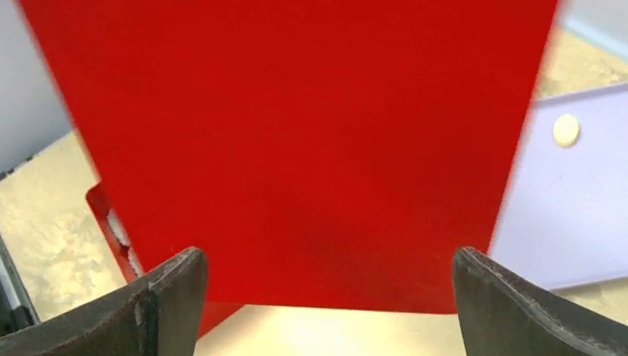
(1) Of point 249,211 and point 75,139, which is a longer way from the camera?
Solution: Point 75,139, I'd say.
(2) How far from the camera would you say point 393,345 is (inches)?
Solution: Around 17 inches.
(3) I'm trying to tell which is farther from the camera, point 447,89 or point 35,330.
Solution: Point 447,89, I'd say.
